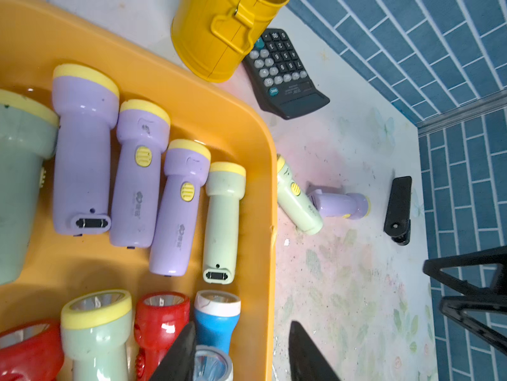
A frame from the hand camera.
> To have a horizontal scan of the image reach the red flashlight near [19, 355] before the black calculator, should it begin at the right or left edge?
left
> Suppose the robot wants the red flashlight dead centre in its view. Should it rotate the camera left or right?
left
> If the only one of the black calculator and the red flashlight left unmoved is the one nearest the lens, is the black calculator left unmoved?
no
> Using a camera frame where z increases straight out from the lens, is the z value of the red flashlight larger than that of the black calculator?
no
> Were the photo printed and hung upside down on a wall, which of the red flashlight or the black calculator would be seen nearer the ceiling?
the red flashlight
